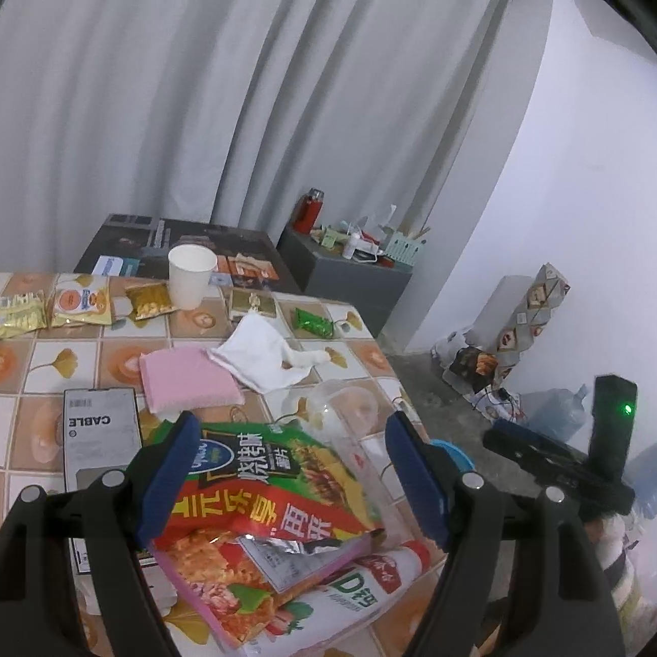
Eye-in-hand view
- If the red cap at (419, 551) were pulled directly toward the paper cup, would it move to the left or right in the image?
Options: left | right
- left
- Does the paper cup appear somewhere other than right of the photo's centre?
Options: no | yes
- yes
- Is more or less of the pink cloth at (188, 379) found on the photo's left half than on its right half?
Options: less | more
- more
- If a banner gradually covered the image from the bottom up, which of the red cap at (419, 551) or the paper cup would be hidden first?
Options: the paper cup | the red cap
- the red cap
- With equal real widths, which would appear wider in the image: the paper cup or the red cap at (419, 551)?
Options: the paper cup | the red cap
- the red cap
